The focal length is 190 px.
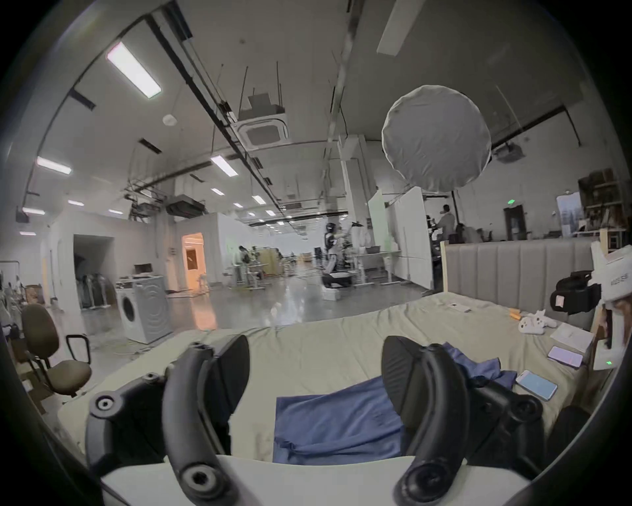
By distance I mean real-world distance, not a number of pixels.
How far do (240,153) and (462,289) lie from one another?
16.926ft

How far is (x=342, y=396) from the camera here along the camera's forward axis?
43.5cm

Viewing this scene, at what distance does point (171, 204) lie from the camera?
5.286 m

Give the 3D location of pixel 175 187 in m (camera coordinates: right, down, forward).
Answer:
(-5.661, -2.646, 5.854)

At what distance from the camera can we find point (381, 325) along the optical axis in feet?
2.992

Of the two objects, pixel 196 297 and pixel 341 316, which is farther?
pixel 196 297

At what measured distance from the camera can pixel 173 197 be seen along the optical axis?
5.319 m

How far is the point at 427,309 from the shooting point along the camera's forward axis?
972 millimetres

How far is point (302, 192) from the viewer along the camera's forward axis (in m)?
8.186

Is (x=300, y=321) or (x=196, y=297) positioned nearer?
(x=300, y=321)

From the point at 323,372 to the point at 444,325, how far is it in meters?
0.615

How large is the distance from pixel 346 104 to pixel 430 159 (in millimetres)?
4946

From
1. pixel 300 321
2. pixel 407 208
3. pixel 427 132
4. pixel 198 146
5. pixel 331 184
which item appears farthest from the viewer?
pixel 331 184

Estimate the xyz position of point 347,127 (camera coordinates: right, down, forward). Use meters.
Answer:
(1.072, -4.380, 5.532)

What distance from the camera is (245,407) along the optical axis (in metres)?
0.407

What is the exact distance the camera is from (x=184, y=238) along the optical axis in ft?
21.445

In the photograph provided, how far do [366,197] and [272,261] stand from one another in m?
4.292

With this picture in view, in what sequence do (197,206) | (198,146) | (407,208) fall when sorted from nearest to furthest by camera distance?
(407,208) → (198,146) → (197,206)

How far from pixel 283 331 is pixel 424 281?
2.785m

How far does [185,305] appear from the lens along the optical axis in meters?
4.052

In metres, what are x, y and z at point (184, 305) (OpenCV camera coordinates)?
(-3.439, 1.366, 4.002)

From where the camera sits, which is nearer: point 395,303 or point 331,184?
point 395,303

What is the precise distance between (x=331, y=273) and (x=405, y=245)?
5.893 ft
